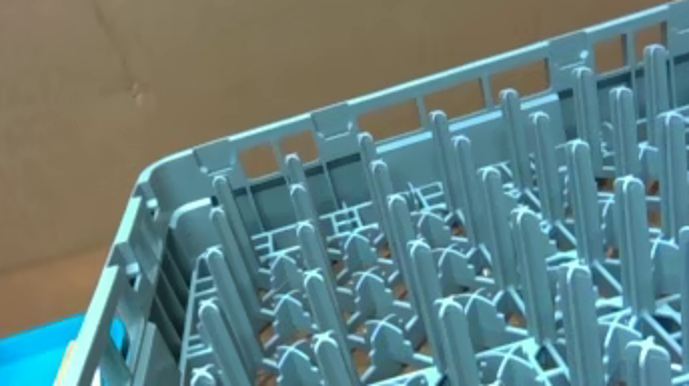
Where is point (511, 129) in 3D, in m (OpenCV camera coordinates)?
(0.120, -0.046, 0.478)

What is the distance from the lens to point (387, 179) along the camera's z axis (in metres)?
0.47

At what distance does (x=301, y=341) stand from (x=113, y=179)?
1.007 ft

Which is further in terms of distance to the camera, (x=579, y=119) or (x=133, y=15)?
(x=133, y=15)

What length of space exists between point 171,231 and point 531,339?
0.26 m

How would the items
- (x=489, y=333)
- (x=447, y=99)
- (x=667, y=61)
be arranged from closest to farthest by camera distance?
1. (x=489, y=333)
2. (x=667, y=61)
3. (x=447, y=99)

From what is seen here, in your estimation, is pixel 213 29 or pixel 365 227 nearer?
pixel 365 227

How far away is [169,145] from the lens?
0.60 meters

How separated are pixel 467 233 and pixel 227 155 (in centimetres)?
18.8

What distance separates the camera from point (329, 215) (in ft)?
1.69

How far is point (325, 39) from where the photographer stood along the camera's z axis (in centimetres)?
57.8

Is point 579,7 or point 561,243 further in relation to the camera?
point 579,7

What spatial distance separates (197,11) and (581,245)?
1.204 feet

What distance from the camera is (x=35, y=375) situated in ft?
1.50

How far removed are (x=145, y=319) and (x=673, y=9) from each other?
0.42 metres

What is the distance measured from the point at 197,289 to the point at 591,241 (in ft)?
0.85

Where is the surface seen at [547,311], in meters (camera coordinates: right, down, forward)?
(0.104, 0.061, 0.337)

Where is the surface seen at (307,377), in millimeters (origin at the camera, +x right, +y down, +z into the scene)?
(-21, 101, 353)

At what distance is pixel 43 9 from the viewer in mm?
543

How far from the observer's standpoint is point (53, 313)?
542 millimetres

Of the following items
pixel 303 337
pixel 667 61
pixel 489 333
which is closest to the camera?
pixel 489 333

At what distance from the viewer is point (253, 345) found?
0.39 metres

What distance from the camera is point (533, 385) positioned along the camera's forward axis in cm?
31.8
